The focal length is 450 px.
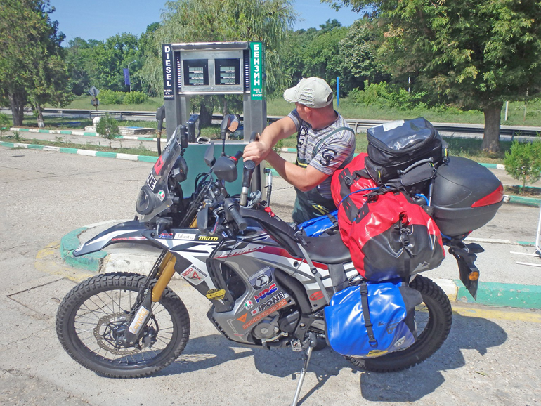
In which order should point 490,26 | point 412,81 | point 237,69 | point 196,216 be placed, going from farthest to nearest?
point 412,81, point 490,26, point 237,69, point 196,216

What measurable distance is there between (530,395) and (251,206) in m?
1.97

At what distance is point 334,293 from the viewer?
2.47 meters

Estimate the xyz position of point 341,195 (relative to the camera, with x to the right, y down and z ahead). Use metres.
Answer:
(0.44, -0.05, 2.73)

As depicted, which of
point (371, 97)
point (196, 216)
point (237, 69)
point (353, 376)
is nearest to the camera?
point (196, 216)

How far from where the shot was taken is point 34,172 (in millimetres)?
10047

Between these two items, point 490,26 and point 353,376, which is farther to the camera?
point 490,26

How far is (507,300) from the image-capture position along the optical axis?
3.74 m

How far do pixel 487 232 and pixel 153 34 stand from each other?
17544mm

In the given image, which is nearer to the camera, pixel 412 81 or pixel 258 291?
pixel 258 291

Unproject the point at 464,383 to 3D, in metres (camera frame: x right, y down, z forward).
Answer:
(1.20, 1.12, 2.75)

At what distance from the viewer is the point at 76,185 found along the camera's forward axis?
8.64 metres

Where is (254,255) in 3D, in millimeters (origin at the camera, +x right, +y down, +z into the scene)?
(-86, 284, 2416)

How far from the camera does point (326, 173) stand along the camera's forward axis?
2922mm

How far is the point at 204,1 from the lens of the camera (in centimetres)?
1752

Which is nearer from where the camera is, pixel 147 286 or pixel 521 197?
pixel 147 286

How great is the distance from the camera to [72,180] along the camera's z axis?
9.18 m

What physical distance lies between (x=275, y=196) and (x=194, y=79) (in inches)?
102

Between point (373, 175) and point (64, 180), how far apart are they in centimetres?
815

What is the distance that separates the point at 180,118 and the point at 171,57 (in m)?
0.94

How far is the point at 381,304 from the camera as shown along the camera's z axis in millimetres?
2281

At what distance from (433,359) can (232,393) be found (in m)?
1.38

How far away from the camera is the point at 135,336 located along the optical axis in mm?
2598
